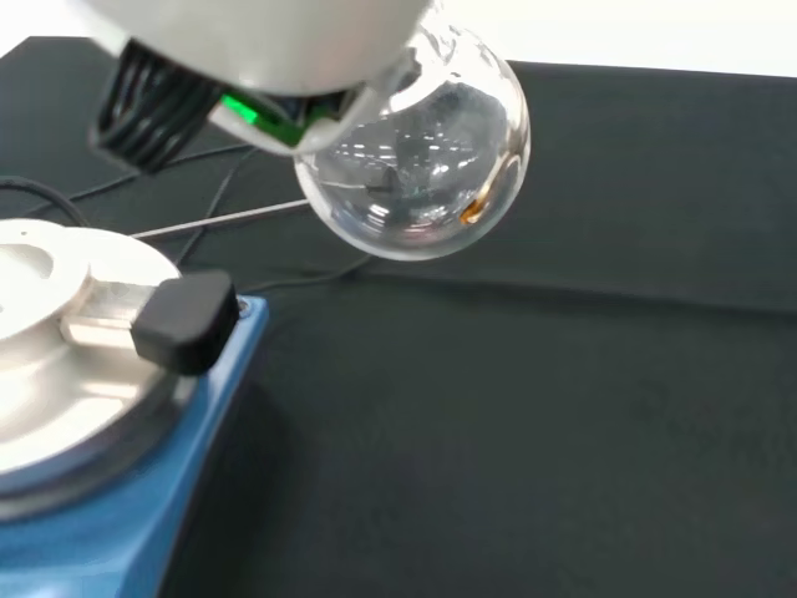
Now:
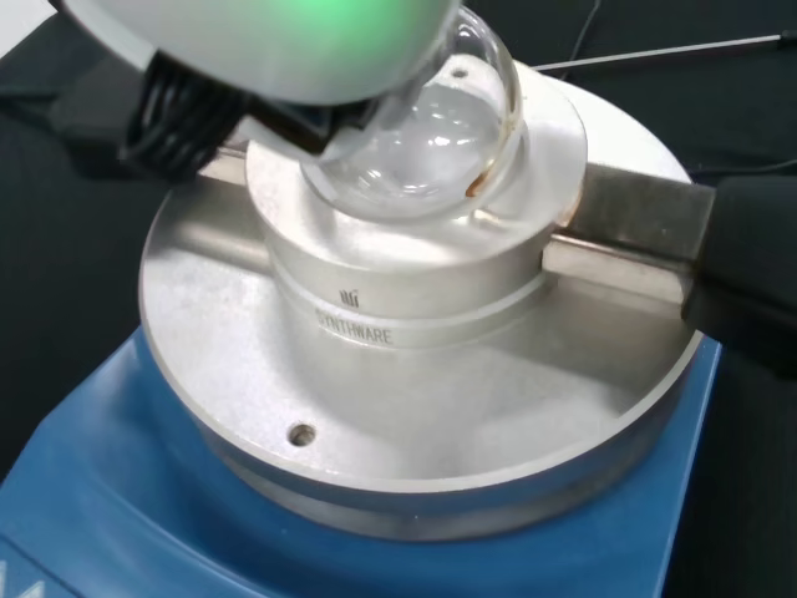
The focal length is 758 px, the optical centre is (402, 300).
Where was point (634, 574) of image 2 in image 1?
[141, 514]
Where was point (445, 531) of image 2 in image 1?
[16, 507]
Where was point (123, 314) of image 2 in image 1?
out of view
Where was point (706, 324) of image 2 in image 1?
[146, 355]
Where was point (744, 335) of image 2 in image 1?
[160, 357]
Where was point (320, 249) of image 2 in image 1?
out of view
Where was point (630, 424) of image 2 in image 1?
[114, 418]
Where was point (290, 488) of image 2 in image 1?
out of view
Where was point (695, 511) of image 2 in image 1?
[247, 500]
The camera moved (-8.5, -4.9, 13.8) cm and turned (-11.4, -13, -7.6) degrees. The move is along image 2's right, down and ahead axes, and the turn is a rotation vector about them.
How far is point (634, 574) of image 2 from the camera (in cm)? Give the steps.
In image 1: (141, 514)
Lens distortion: small
Without the rotation = (141, 514) rotated by (11.4, 13, 7.6) degrees = (313, 329)
Parallax in x = 313 − 634 = -321 px
Pixels from centre = 313 − 402 = -89 px
Depth = (focal length × move right − pixels from centre × move ahead) / parallax = (758 × (-8.5) − (-89) × 13.8) / (-321) = (-6443 − (-1228.2)) / (-321) = -5214.8 / (-321) = 16.2 cm
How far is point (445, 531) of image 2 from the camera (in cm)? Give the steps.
In image 1: (16, 507)
Lens distortion: small
Without the rotation = (16, 507) rotated by (11.4, 13, 7.6) degrees = (209, 305)
Parallax in x = 209 − 445 = -236 px
Pixels from centre = 209 − 402 = -193 px
Depth = (focal length × move right − pixels from centre × move ahead) / parallax = (758 × (-8.5) − (-193) × 13.8) / (-236) = (-6443 − (-2663.4)) / (-236) = -3779.6 / (-236) = 16.0 cm
